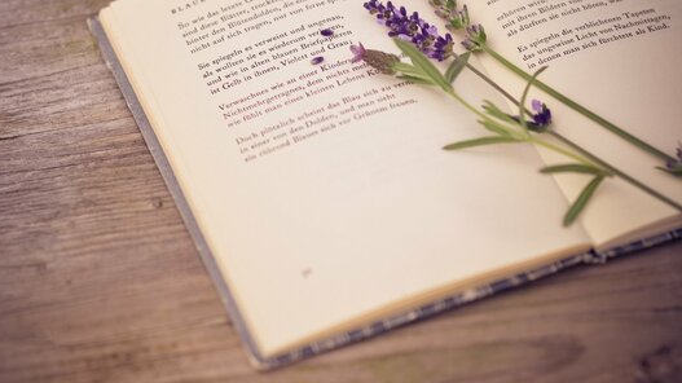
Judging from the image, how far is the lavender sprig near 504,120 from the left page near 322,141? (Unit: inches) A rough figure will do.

3 inches

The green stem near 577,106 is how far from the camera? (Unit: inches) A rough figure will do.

17 inches

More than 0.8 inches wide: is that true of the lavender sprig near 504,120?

Yes

